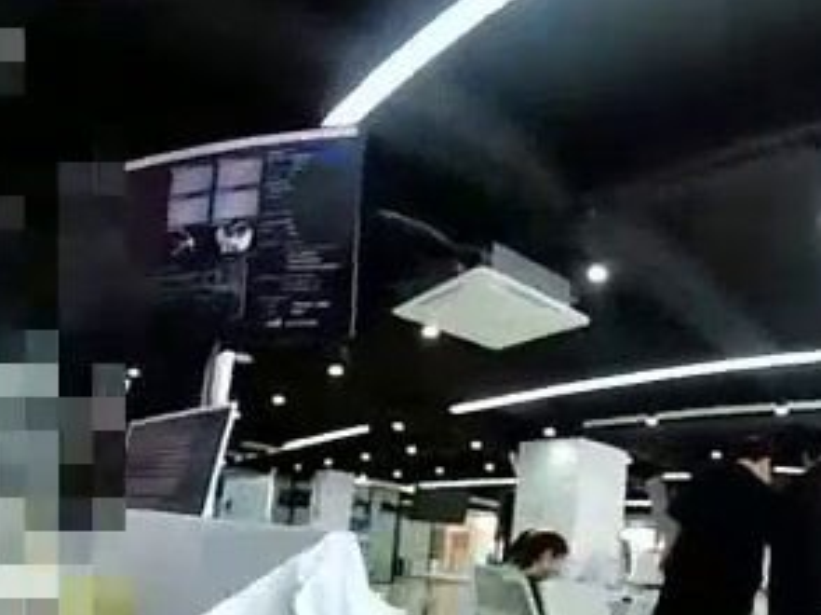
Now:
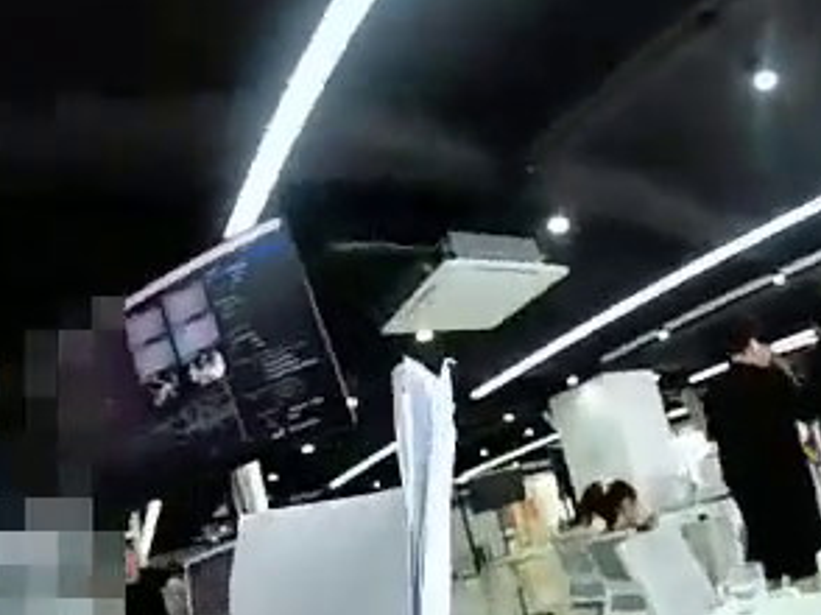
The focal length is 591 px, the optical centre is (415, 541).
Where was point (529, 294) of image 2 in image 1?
[543, 330]
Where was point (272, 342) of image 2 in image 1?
[304, 236]
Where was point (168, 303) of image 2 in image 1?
[223, 166]
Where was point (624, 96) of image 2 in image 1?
[708, 182]
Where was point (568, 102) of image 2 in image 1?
[655, 166]
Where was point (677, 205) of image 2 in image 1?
[713, 303]
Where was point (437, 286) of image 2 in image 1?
[462, 288]
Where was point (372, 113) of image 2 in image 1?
[465, 102]
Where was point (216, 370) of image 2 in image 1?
[242, 242]
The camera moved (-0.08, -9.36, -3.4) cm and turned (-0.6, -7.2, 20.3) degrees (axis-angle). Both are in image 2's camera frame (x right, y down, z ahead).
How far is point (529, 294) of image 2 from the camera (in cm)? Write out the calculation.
In image 1: (543, 330)
Lens distortion: too large to triangulate
Depth by eye ≈ 345.0 cm
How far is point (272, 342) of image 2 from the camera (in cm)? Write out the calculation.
In image 1: (304, 236)
Lens distortion: too large to triangulate
Depth by eye ≈ 84.5 cm
